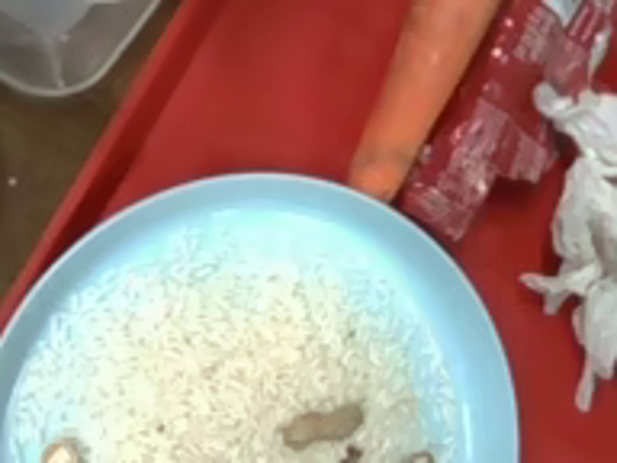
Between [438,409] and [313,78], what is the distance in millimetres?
125

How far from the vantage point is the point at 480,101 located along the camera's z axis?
0.361 meters

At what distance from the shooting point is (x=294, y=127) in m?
0.364

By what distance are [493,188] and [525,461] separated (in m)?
0.104

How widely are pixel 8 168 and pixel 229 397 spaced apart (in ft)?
0.335

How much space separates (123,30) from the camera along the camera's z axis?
1.100 ft

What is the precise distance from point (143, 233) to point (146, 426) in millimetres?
62

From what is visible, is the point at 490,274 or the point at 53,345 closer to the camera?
the point at 53,345

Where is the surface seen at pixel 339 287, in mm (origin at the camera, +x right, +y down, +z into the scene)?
(11, 19, 358)

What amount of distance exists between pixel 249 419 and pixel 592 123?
161mm

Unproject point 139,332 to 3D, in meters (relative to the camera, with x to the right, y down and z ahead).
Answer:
(-0.054, 0.032, 0.336)

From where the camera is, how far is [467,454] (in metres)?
0.372

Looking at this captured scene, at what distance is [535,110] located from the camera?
369 mm

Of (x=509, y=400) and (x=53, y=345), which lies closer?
(x=53, y=345)

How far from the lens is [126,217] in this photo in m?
0.321

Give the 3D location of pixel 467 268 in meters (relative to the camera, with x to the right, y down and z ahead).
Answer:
(0.059, 0.014, 0.387)

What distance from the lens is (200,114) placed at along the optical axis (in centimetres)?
35.2

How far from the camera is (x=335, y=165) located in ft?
1.212

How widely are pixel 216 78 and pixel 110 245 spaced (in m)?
0.069

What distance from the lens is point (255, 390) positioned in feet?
1.141
